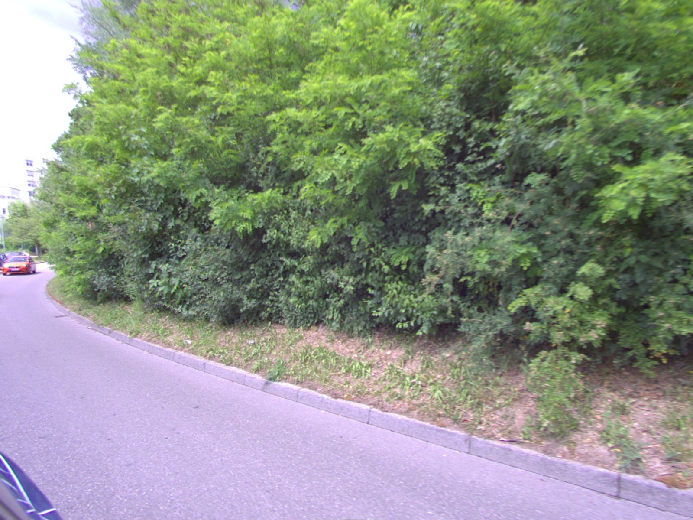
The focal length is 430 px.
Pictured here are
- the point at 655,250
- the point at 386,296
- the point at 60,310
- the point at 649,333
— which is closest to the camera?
the point at 655,250

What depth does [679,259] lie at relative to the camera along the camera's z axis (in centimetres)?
290

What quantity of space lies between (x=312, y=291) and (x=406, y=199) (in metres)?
1.92

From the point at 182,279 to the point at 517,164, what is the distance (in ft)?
19.7

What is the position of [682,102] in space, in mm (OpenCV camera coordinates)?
(2182, -994, 2763)

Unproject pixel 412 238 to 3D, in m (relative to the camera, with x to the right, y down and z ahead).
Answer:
(0.70, -0.22, 4.56)

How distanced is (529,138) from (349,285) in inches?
101

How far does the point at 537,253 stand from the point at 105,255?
10.4 meters

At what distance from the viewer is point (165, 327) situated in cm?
812

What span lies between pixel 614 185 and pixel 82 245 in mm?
12071

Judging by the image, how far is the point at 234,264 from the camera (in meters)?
6.40

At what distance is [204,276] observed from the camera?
7.52 m

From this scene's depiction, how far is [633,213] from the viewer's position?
2.78m

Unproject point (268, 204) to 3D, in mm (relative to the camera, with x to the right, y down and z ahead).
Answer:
(-1043, -719, 5823)

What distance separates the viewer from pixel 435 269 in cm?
450

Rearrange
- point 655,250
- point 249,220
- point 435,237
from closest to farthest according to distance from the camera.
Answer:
point 655,250 < point 435,237 < point 249,220

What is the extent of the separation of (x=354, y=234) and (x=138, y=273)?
5.55 metres

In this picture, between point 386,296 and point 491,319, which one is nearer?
point 491,319

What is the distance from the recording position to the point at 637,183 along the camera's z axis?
2774 millimetres

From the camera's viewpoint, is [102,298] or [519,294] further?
[102,298]

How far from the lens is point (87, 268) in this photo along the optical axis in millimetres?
10978

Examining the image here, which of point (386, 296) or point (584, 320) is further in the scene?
point (386, 296)

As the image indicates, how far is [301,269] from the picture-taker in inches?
235
